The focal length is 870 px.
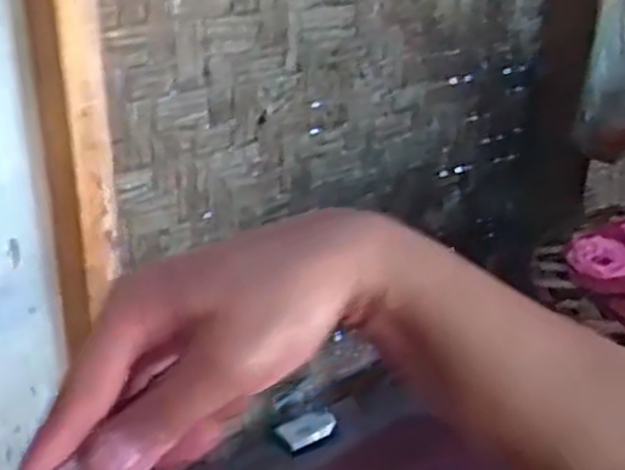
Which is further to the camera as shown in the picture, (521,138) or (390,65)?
(521,138)

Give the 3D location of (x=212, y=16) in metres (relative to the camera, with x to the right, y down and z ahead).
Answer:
(-0.114, -0.249, 0.985)

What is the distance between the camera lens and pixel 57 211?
833mm

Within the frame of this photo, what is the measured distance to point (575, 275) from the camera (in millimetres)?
970

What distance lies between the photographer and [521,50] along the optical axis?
139.6 cm

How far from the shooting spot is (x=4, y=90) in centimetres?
79.6

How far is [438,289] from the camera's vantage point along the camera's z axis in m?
0.331

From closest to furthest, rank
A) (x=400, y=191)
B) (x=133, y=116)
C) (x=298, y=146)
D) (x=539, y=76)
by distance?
(x=133, y=116), (x=298, y=146), (x=400, y=191), (x=539, y=76)

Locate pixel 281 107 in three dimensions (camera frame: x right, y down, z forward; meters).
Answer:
(-0.039, -0.160, 1.089)

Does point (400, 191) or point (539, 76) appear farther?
point (539, 76)

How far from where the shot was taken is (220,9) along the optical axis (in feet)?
3.241

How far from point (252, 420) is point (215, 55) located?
0.489 metres

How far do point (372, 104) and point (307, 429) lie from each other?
464mm

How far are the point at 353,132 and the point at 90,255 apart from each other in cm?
49.5

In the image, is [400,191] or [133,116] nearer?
[133,116]

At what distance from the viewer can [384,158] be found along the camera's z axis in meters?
1.257

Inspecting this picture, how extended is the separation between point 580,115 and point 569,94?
49 millimetres

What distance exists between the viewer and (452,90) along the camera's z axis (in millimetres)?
1314

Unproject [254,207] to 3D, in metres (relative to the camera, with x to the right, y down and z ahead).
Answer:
(-0.074, -0.035, 1.117)

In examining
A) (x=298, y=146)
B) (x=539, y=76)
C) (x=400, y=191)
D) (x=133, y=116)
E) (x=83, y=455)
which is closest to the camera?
(x=83, y=455)

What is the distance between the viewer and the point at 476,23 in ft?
4.233

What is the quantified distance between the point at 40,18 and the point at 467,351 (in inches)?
22.64

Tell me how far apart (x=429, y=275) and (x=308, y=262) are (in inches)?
1.89
